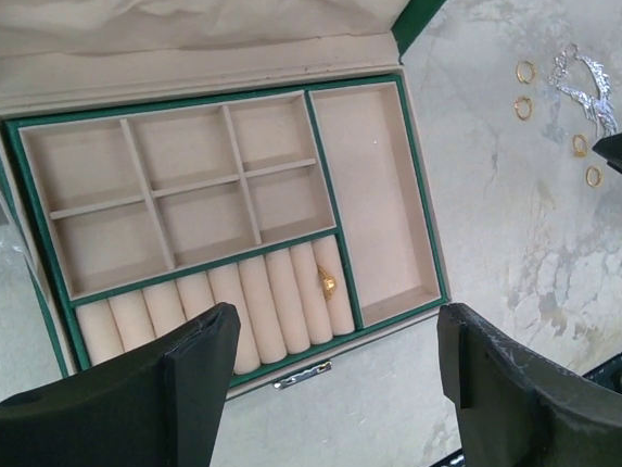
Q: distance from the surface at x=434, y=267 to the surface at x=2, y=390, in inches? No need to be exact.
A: 10
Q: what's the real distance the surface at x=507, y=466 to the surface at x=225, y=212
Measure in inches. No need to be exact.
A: 8
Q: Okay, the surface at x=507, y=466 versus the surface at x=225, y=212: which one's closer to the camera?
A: surface at x=507, y=466
